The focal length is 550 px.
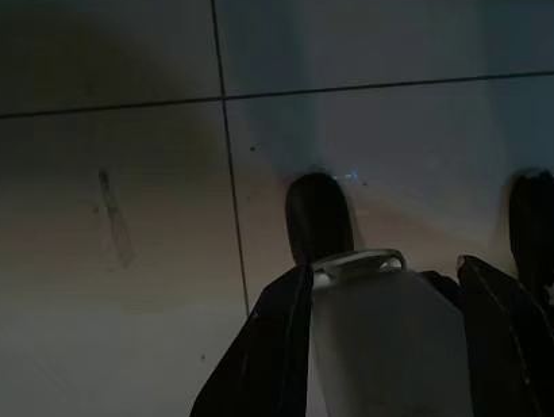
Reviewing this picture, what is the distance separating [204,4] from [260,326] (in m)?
0.586

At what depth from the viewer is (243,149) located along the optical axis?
2.083 ft

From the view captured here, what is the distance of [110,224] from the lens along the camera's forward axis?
0.646 meters

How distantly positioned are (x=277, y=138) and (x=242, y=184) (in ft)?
0.218

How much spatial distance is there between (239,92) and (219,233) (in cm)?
16.3

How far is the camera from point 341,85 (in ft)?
2.047

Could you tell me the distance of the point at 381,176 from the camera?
63.8 centimetres

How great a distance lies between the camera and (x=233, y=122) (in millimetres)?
631

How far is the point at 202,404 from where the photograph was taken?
78 millimetres

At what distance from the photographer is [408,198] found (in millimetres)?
643

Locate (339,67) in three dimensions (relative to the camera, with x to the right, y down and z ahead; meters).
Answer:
(0.071, -0.161, 0.621)

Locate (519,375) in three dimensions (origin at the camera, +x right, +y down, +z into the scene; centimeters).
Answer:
(3.5, 2.4, 7.6)

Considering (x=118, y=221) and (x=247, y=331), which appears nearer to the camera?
(x=247, y=331)

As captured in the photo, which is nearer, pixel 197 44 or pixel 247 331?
pixel 247 331

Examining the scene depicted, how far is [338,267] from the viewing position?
11.56 inches

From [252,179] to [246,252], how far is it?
86mm

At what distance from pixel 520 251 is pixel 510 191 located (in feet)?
0.244

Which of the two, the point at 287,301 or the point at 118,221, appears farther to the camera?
the point at 118,221

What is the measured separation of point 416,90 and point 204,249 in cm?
30.9

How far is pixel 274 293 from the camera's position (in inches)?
3.84

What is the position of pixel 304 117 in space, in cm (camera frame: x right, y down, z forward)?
(3.2, -10.4, 62.9)
